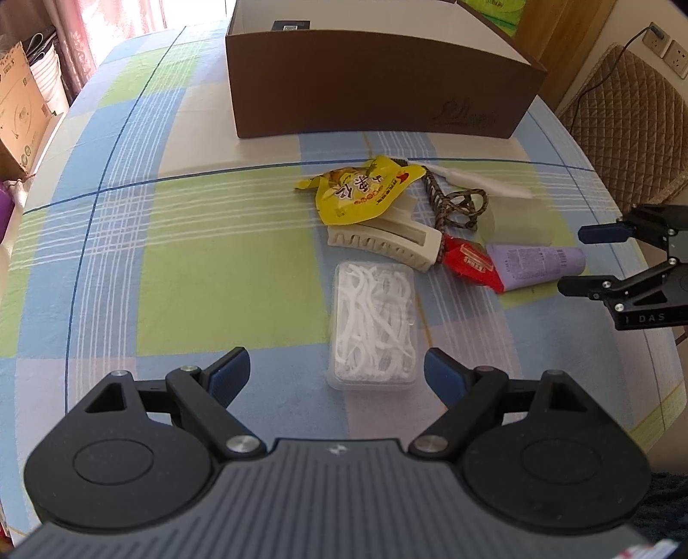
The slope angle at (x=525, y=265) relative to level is 18°.
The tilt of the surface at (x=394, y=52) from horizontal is 89°.
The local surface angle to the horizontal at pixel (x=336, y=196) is 20°.
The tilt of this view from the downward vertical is 26°.
